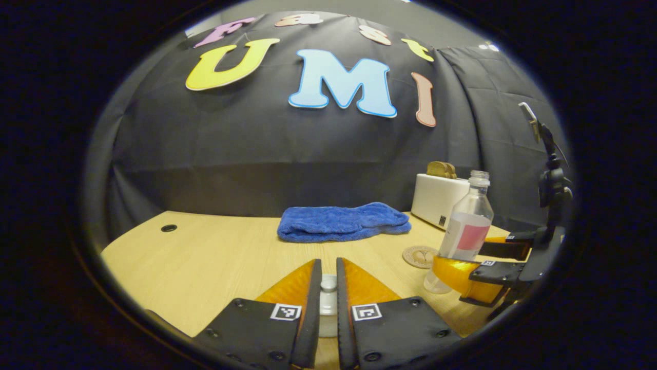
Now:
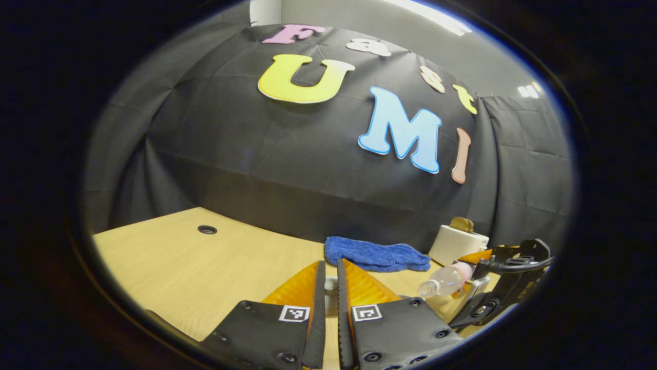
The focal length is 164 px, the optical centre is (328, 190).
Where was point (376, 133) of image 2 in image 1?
[309, 89]
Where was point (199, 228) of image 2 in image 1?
[162, 228]
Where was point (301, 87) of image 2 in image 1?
[223, 72]
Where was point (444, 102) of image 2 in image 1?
[391, 52]
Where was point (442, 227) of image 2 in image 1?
[419, 176]
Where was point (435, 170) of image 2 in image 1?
[392, 114]
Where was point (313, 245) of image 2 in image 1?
[269, 222]
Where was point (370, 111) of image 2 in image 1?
[300, 71]
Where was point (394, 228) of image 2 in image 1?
[360, 187]
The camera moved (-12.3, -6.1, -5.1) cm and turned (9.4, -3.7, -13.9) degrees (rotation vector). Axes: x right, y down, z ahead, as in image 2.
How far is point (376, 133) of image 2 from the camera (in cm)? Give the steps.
Same point in image 1: (309, 89)
Lens distortion: too large to triangulate
Depth ~ 53.3 cm
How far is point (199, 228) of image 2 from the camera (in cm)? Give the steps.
Same point in image 1: (162, 228)
Lens distortion: too large to triangulate
Depth ~ 33.2 cm
